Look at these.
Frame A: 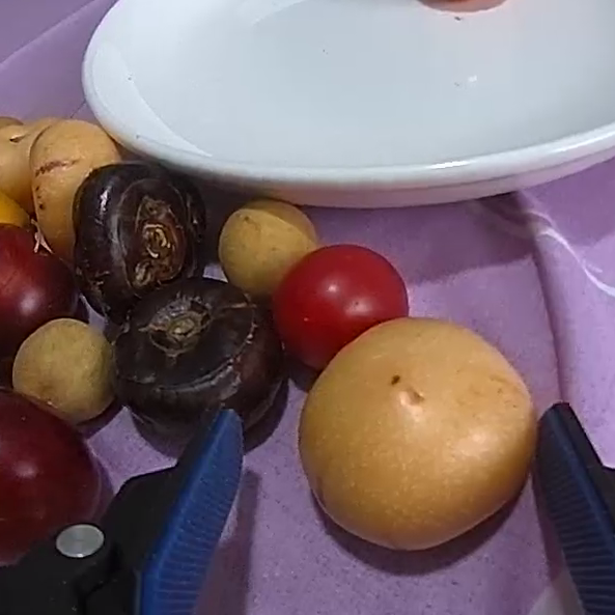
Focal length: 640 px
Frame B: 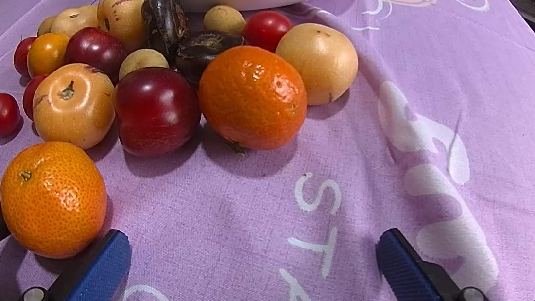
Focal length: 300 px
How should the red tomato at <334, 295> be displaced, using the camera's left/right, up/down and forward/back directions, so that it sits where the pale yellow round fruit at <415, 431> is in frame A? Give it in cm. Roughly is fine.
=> 2 centimeters to the right; 2 centimeters down; 3 centimeters back
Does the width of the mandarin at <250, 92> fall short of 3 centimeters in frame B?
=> no
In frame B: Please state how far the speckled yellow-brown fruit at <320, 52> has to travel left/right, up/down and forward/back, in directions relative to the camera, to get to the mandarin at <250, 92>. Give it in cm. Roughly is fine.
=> 3 centimeters to the left; 3 centimeters down; 3 centimeters back
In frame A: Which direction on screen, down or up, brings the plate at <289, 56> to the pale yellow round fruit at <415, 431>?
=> down
